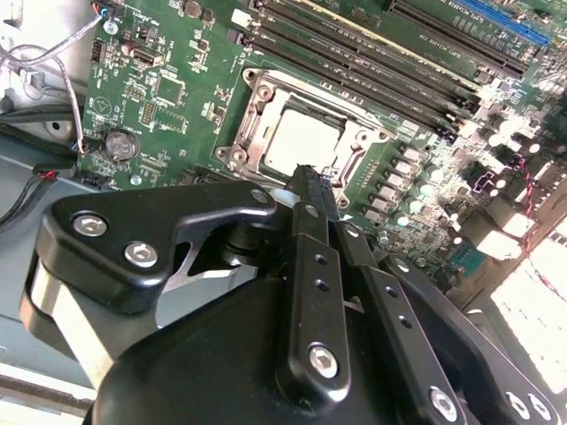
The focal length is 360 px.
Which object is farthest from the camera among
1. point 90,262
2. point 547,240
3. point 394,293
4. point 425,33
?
point 547,240

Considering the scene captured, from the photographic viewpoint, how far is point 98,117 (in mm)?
238

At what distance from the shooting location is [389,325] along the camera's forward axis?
0.080 m

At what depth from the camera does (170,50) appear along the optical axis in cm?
21.5

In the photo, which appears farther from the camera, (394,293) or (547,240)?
(547,240)

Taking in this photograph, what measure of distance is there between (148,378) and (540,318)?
235 mm

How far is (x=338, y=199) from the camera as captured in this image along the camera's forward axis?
0.254m

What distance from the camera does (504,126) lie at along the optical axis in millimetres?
221

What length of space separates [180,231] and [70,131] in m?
0.228

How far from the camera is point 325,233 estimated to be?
0.112m

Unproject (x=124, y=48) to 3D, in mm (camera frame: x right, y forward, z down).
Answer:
(-93, 205, -96)

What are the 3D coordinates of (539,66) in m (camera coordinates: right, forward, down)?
(0.153, 0.210, -0.087)

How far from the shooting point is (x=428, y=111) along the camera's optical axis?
22.2 cm

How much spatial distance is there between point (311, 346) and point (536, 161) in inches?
9.28

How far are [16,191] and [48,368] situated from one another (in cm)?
13.8

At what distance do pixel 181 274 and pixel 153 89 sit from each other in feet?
0.566

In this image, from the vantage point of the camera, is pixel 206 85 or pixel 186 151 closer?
pixel 206 85

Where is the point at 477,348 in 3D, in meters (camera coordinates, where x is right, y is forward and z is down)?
(0.051, 0.092, 0.036)

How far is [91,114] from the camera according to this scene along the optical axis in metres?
0.238

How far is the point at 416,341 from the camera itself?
78mm

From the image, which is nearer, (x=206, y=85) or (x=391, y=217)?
(x=206, y=85)

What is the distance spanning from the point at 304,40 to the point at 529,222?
185 mm

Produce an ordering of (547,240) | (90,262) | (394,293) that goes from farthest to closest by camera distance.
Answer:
(547,240) > (394,293) > (90,262)
